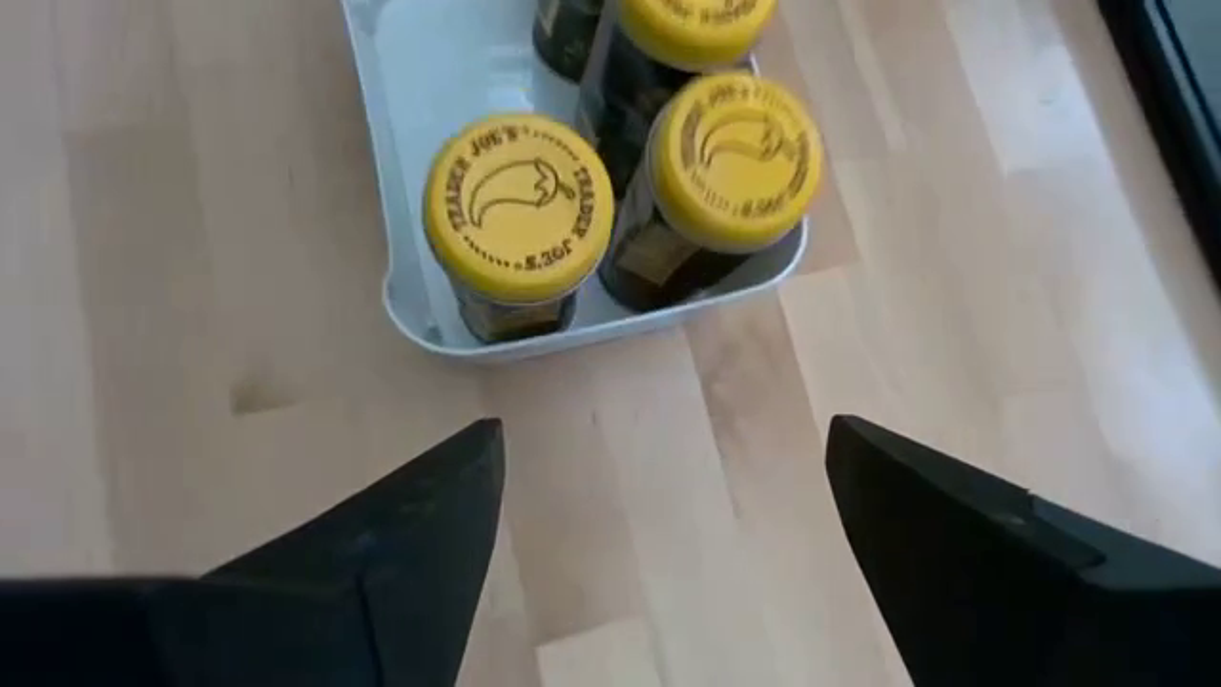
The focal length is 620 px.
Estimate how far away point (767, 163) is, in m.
0.17
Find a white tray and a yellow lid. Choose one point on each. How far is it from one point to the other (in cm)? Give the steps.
White tray: pixel (451, 69), depth ≈ 27.9 cm
Yellow lid: pixel (519, 199), depth ≈ 16.0 cm
Difference across the image ≈ 9.9 cm
Depth difference = 27.9 - 16.0 = 11.9 cm
Straight-line distance = √(difference across the image² + depth difference²) = √(9.9² + 11.9²) = 15.5 cm
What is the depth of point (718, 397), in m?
0.27
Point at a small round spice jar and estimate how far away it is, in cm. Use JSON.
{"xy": [668, 41], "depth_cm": 17.7}
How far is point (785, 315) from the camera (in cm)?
28.5
